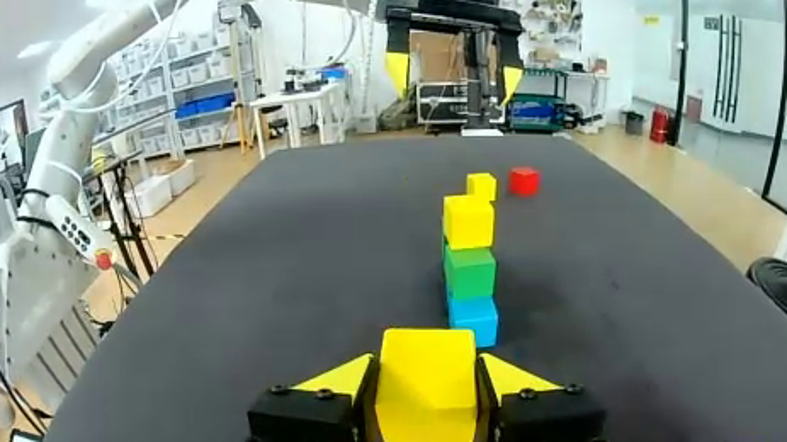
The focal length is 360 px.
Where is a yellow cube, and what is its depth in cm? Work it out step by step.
Location: (468, 215)
Edge pixels: (469, 196), (469, 249)
Size in pixels = 249 - 196 = 53 px
Physical size ~ 3.8 cm
Depth = focal length * physical size / size in pixels = 360 * 3.8 / 53 = 25.8 cm
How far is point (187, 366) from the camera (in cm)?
21.5
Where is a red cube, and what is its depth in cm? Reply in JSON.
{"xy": [524, 181], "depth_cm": 48.7}
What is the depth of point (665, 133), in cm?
388.9
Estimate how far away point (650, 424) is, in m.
0.17
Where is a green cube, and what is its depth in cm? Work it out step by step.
Location: (468, 267)
Edge pixels: (469, 250), (469, 298)
Size in pixels = 298 - 250 = 48 px
Physical size ~ 3.4 cm
Depth = focal length * physical size / size in pixels = 360 * 3.4 / 48 = 25.5 cm
